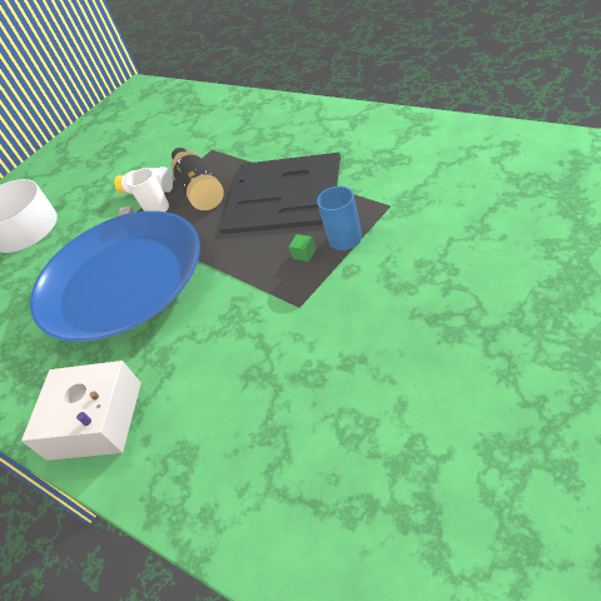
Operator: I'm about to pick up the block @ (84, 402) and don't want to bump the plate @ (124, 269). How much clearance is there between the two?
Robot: roughly 5.4 cm
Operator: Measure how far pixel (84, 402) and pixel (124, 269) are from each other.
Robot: roughly 27.0 cm
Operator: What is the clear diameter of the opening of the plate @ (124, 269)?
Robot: roughly 25.2 cm
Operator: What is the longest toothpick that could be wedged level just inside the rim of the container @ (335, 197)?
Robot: roughly 4.6 cm
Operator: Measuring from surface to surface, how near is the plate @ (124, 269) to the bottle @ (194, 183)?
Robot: roughly 3.5 cm
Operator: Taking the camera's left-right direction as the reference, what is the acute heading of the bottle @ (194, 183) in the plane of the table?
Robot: roughly 63 deg
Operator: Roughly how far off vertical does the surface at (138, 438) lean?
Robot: roughly 90 deg
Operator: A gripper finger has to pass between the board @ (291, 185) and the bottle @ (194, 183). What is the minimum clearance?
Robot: roughly 1.0 cm
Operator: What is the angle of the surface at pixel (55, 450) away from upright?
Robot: roughly 0 deg
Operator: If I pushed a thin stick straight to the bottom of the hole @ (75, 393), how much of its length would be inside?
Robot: roughly 1.3 cm
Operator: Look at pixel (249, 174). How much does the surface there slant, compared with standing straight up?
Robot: roughly 89 deg
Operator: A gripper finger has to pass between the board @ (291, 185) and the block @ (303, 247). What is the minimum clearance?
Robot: roughly 4.5 cm
